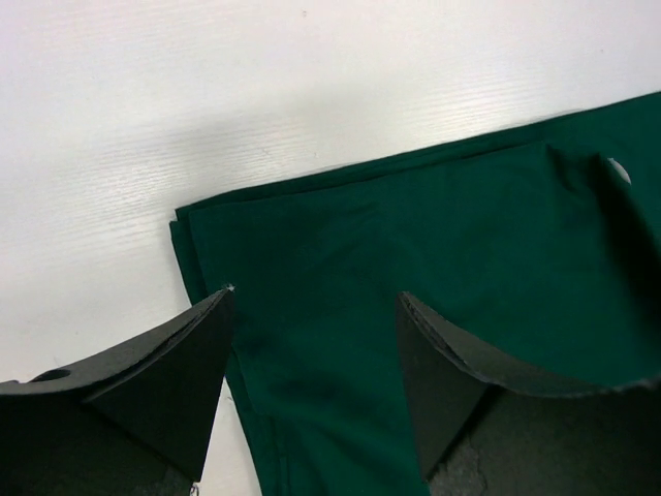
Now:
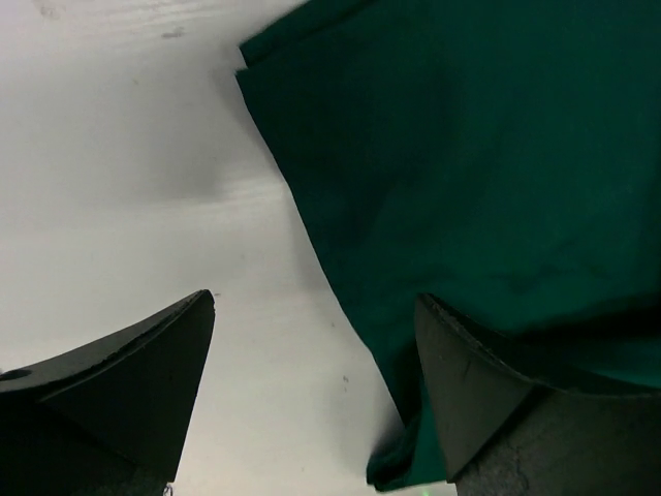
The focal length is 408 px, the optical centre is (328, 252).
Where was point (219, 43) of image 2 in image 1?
hidden
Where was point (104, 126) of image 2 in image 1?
hidden
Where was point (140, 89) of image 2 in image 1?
hidden
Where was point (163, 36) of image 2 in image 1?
hidden
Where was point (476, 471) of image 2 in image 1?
on the gripper
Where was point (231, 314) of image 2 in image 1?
out of view
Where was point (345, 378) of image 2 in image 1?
out of view
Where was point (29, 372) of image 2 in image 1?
on the gripper
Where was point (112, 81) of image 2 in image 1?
hidden
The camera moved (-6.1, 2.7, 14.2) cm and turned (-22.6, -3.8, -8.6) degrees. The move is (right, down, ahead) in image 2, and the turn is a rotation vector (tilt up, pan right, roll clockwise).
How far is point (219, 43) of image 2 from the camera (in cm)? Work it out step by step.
Same point in image 1: hidden, so can't triangulate
Depth by eye ≈ 14.9 cm
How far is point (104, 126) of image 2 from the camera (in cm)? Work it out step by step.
Same point in image 1: hidden, so can't triangulate
Depth by eye ≈ 15.9 cm
